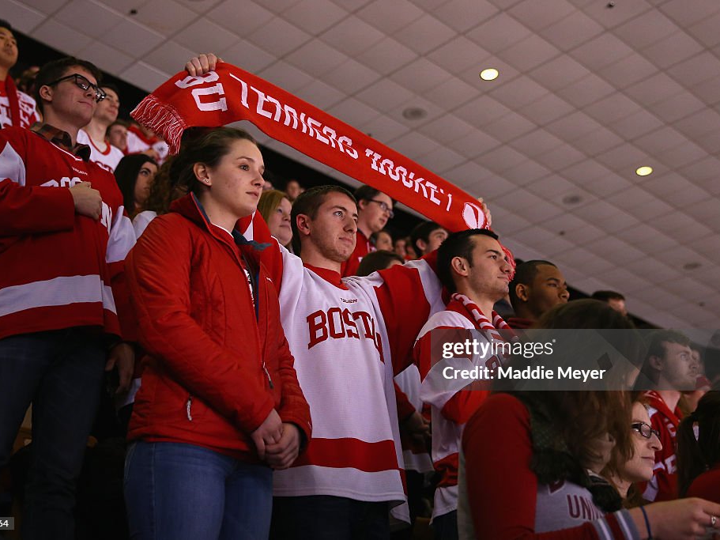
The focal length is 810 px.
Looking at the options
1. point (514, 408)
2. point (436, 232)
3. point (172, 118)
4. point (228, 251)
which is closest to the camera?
point (514, 408)

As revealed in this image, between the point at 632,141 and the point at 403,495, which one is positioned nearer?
the point at 403,495

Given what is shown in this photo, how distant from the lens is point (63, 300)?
2201 mm

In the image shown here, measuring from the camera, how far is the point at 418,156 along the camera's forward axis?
8.31 metres

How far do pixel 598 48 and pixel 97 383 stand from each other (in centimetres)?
553

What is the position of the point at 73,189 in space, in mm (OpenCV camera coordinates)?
(-825, -232, 2332)

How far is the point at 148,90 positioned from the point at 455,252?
5270 mm

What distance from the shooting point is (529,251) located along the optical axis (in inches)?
411

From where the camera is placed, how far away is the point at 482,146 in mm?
8099

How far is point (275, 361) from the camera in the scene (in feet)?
6.75

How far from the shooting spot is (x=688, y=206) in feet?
30.0

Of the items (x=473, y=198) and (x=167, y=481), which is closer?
(x=167, y=481)

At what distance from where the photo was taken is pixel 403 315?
2.79 m

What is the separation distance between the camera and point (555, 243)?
10197 mm

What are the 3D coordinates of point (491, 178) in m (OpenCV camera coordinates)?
(1.40, -0.98, 8.67)

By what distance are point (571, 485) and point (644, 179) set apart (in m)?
7.67

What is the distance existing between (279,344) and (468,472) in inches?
30.7

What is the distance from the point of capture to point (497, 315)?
294 centimetres

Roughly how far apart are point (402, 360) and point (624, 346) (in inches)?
48.6

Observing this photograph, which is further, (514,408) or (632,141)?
(632,141)

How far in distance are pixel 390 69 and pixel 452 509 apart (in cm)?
529

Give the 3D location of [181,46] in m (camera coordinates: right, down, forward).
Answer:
(-1.50, -1.88, 6.82)

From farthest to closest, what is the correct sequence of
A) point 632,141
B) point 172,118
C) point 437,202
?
point 632,141 > point 437,202 > point 172,118
